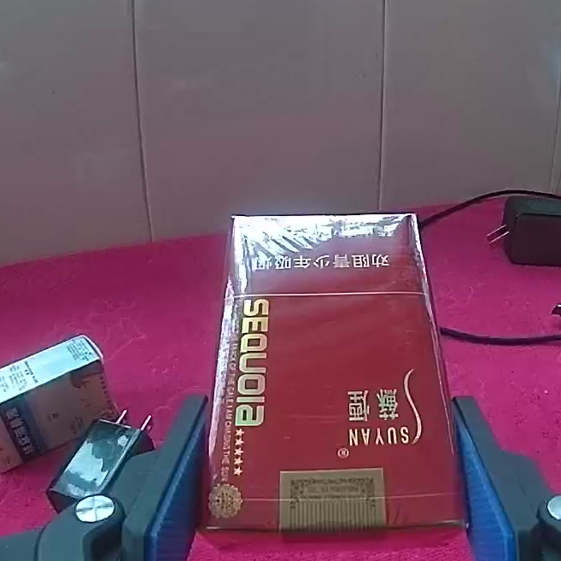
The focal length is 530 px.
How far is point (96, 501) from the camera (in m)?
0.08
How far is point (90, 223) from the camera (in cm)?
38.8
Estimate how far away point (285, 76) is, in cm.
39.1
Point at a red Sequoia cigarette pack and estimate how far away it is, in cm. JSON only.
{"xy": [329, 432], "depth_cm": 10.1}
